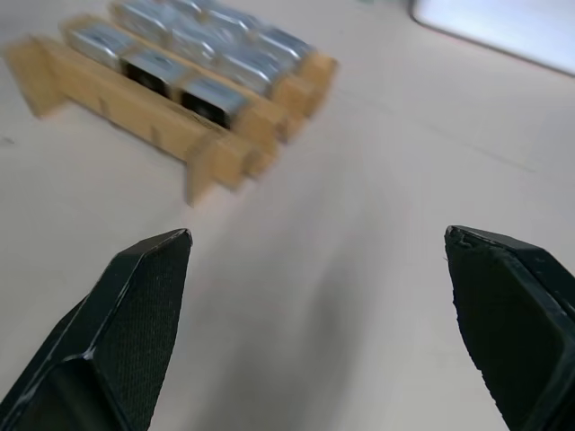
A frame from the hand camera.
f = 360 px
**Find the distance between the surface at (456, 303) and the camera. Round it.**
Around 9 centimeters.

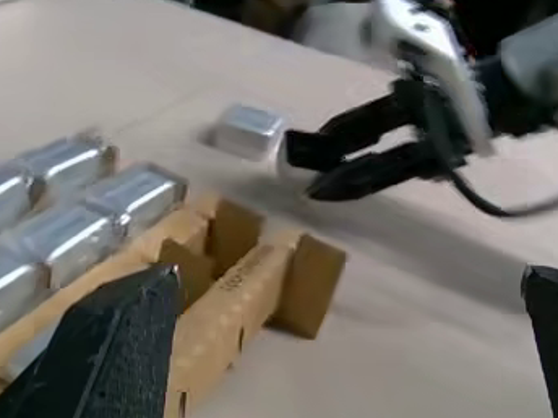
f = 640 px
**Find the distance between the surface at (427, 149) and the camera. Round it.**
Around 35 centimeters.

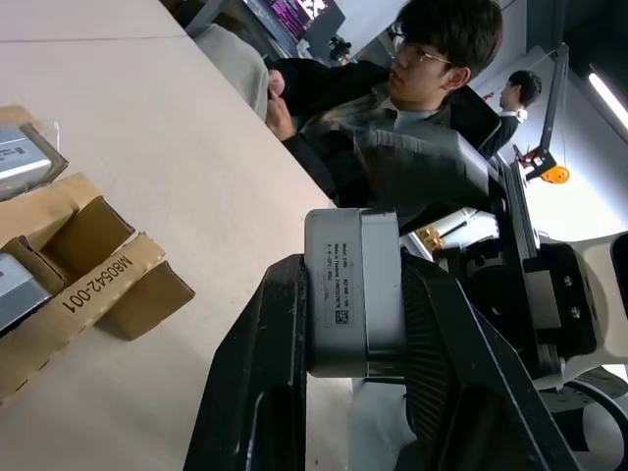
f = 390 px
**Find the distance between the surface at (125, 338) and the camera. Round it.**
Around 20 centimeters.

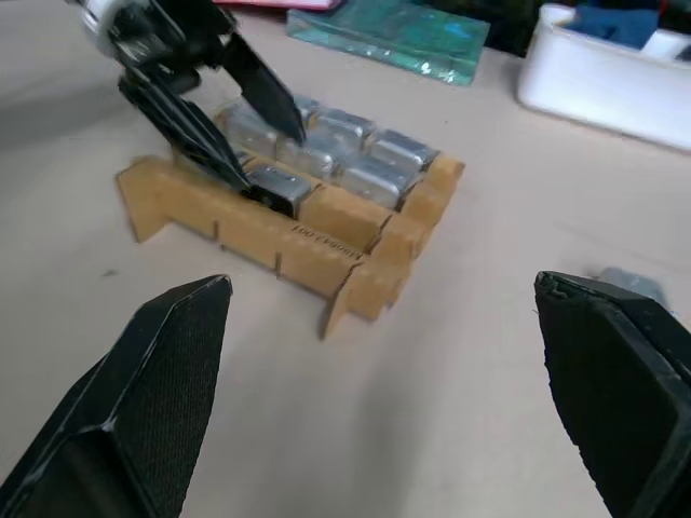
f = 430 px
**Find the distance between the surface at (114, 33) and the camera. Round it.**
Around 21 centimeters.

